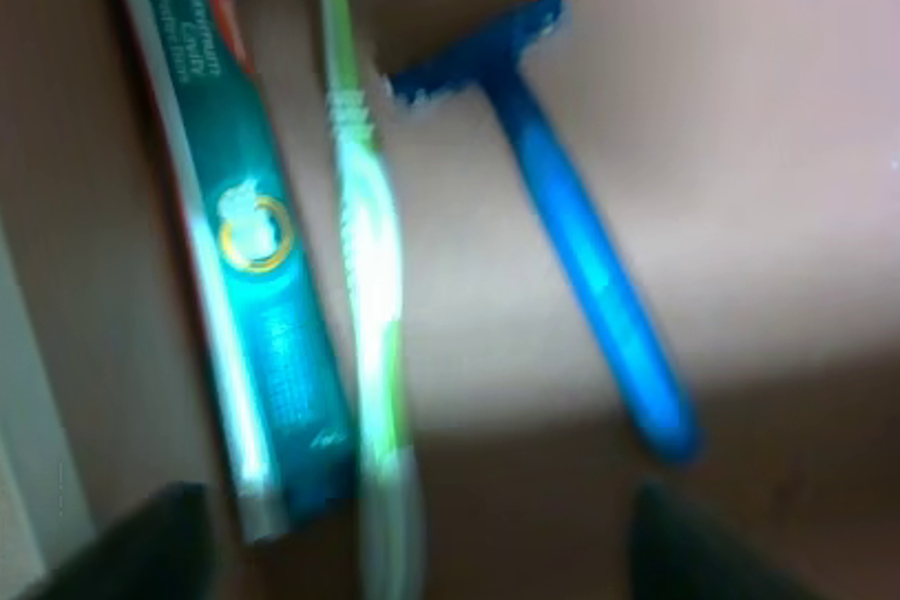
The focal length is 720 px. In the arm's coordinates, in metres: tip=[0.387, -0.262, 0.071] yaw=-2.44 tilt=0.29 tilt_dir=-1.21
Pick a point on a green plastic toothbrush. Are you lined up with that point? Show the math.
Green plastic toothbrush: pixel (383, 381)
Going straight down, the gripper lands at: (366, 355)
Error right in the image ≈ 0.004 m
Error up in the image ≈ -0.006 m
Image right, in the arm's axes = (cos(yaw), sin(yaw)) = (cos(-2.44), sin(-2.44)) = (-0.764, -0.645)
Image up, in the arm's axes = (-sin(yaw), cos(yaw)) = (0.645, -0.764)
Move = error right * image right + error up * image up = 0.004 * (-0.764, -0.645) + (-0.006) * (0.645, -0.764) = (-0.007, 0.002) m
New position = tip + move = (0.387, -0.262) + (-0.007, 0.002) = (0.380, -0.260) m
Length of the move = sqrt((-0.007)^2 + 0.002^2) = 0.007 m
Lined up (within 0.02 m)? 0.007 < 0.02, so yes
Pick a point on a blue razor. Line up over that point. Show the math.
Blue razor: pixel (476, 60)
Going straight down, the gripper lands at: (366, 355)
Error right in the image ≈ 0.025 m
Error up in the image ≈ 0.065 m
Image right, in the arm's axes = (cos(yaw), sin(yaw)) = (cos(-2.44), sin(-2.44)) = (-0.764, -0.645)
Image up, in the arm's axes = (-sin(yaw), cos(yaw)) = (0.645, -0.764)
Move = error right * image right + error up * image up = 0.025 * (-0.764, -0.645) + 0.065 * (0.645, -0.764) = (0.023, -0.066) m
New position = tip + move = (0.387, -0.262) + (0.023, -0.066) = (0.410, -0.328) m
Length of the move = sqrt(0.023^2 + (-0.066)^2) = 0.070 m
Lined up before moving (within 0.02 m)? 0.070 >= 0.02, so no
